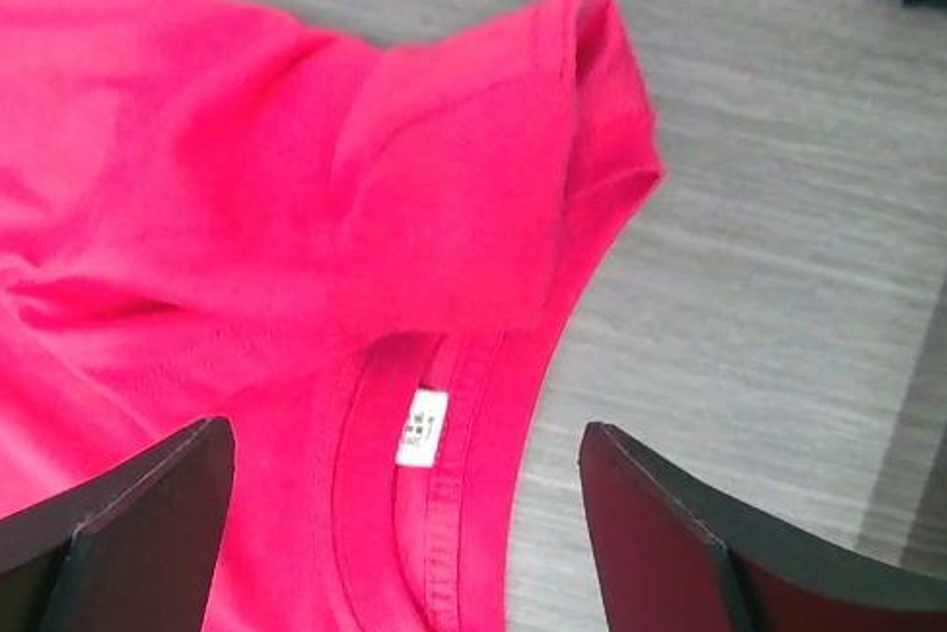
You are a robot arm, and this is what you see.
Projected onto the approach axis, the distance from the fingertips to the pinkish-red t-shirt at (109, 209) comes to 109mm.
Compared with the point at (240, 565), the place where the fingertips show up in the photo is higher.
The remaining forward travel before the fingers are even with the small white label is 58mm.
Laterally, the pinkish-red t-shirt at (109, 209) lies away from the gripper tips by 97mm left.
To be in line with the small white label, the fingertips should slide 4mm right.
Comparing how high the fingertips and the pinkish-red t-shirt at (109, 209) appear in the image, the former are lower.
